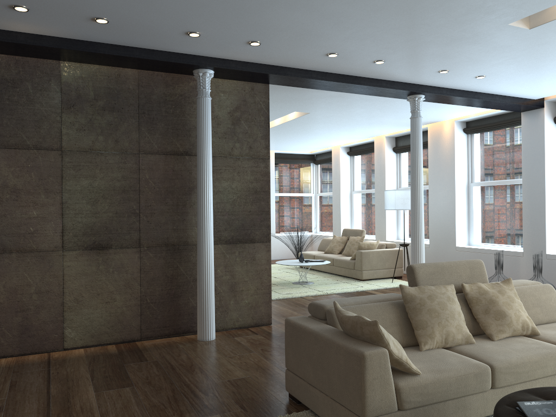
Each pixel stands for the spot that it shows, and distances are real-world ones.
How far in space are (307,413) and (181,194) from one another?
290cm

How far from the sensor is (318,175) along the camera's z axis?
14.1m

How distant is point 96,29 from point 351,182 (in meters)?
9.07

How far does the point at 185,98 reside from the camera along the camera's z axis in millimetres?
5363

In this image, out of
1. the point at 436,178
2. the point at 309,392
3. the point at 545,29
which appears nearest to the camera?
the point at 309,392

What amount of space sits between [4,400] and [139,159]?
2.56m

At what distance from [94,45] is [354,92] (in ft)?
10.5

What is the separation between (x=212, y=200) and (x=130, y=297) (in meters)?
1.33

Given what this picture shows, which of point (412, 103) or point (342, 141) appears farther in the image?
point (342, 141)

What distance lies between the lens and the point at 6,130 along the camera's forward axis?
461 centimetres

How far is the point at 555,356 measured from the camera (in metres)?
3.36

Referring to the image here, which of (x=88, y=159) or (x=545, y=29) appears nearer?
(x=545, y=29)

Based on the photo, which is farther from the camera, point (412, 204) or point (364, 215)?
point (364, 215)

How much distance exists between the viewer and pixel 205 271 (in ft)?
16.8

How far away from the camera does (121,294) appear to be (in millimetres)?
5054

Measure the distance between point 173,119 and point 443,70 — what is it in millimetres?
3171

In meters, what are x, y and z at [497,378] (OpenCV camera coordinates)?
(1.42, 1.10, 3.11)

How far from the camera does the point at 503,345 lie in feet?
11.4

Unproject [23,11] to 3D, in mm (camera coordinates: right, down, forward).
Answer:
(-2025, -1567, 3833)

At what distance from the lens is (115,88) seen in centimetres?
505

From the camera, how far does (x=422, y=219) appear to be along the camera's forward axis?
642 cm

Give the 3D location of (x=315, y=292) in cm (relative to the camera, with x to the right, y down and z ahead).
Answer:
(62, 138, 788)

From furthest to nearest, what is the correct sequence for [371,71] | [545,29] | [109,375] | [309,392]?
[371,71]
[545,29]
[109,375]
[309,392]
